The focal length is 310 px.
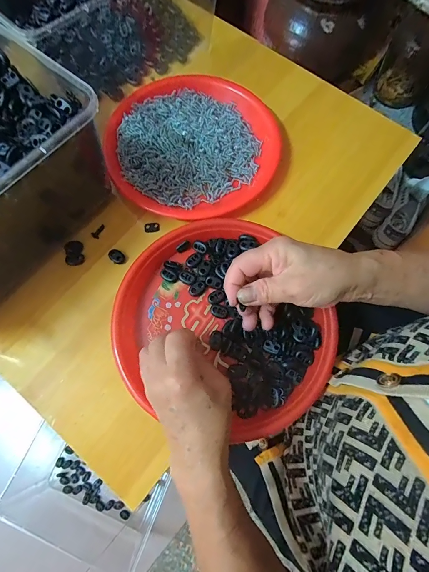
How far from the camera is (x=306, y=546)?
317 mm

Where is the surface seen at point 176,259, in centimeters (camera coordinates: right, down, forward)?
(-4.6, -3.3, 37.5)

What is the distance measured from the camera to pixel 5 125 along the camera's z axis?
0.33 metres

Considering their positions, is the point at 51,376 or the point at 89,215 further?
the point at 89,215

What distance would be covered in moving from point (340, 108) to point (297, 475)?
0.49 m

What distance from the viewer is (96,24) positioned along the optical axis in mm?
457

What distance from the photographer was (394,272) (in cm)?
27.7

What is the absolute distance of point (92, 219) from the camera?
0.39 m

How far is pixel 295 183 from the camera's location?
43.5 cm

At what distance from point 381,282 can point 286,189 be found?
0.21 m

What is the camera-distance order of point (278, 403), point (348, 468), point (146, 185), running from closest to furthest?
point (348, 468) → point (278, 403) → point (146, 185)

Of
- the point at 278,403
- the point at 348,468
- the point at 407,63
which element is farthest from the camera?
the point at 407,63

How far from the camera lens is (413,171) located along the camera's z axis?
95.1 centimetres

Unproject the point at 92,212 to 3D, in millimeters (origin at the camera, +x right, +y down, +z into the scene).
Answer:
(-154, -93, 390)

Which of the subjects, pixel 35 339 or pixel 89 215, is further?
pixel 89 215

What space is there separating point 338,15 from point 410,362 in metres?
1.00

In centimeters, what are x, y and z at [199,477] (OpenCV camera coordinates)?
(-1.2, 15.0, 24.1)

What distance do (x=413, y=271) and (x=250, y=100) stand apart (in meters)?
0.32

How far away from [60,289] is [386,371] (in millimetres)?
350

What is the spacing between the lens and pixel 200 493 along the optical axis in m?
0.24

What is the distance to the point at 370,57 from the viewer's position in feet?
3.38

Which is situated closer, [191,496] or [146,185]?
[191,496]

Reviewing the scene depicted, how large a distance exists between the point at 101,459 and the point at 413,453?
279mm
